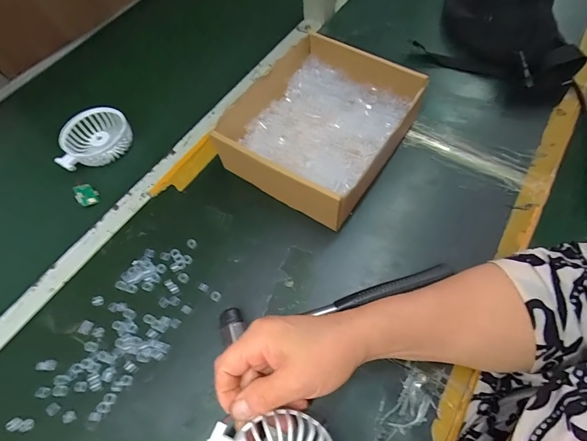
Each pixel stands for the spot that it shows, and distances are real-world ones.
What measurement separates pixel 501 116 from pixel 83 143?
1.917ft

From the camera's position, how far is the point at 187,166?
0.440m

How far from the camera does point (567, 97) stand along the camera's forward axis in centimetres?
45.0

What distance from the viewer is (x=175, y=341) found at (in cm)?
33.8

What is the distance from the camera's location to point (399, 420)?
29.9 cm

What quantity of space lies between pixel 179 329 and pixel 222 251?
3.62 inches

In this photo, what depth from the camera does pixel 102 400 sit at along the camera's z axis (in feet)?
1.037

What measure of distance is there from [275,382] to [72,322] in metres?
0.238

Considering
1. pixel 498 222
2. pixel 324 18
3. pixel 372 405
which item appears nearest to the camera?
pixel 372 405

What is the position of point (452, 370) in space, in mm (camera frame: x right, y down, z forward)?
(147, 139, 316)

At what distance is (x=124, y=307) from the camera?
356 millimetres

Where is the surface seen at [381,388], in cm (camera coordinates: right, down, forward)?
(8.1, 15.4, 31.2)

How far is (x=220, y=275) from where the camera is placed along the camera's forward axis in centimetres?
37.2

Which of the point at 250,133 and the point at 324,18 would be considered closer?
the point at 250,133

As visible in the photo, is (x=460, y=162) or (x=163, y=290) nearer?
(x=163, y=290)

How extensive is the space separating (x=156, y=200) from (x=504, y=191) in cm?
42.0

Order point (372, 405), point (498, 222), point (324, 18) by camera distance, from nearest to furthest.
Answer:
point (372, 405)
point (498, 222)
point (324, 18)

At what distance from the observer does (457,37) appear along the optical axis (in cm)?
53.1

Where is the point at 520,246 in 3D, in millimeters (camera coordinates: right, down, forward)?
(247, 28, 372)

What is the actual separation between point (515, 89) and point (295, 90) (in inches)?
11.52

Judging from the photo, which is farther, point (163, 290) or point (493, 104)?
point (493, 104)

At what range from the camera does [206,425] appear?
1.002 ft

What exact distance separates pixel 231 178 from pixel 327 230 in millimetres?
139
